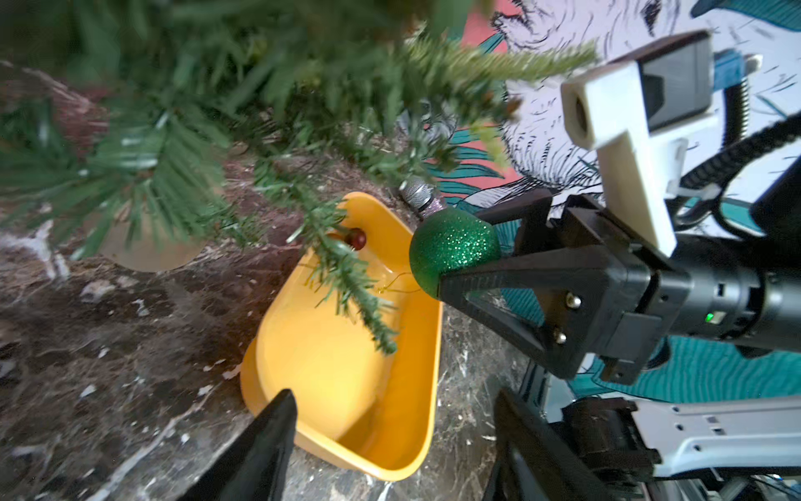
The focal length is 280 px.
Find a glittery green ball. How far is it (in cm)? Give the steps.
Location: (454, 242)
Edges: (411, 271), (487, 223)
Size in pixels = sqrt((487 - 411)^2 + (271 - 223)^2) = 90 px
Actual size ≈ 4.8 cm
Depth = focal length * actual size / size in pixels = 280 * 4.8 / 90 = 14.9 cm
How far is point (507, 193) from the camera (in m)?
0.675
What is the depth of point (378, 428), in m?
0.265
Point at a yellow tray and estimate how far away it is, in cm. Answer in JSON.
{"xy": [365, 395], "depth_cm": 28.2}
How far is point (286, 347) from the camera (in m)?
0.252
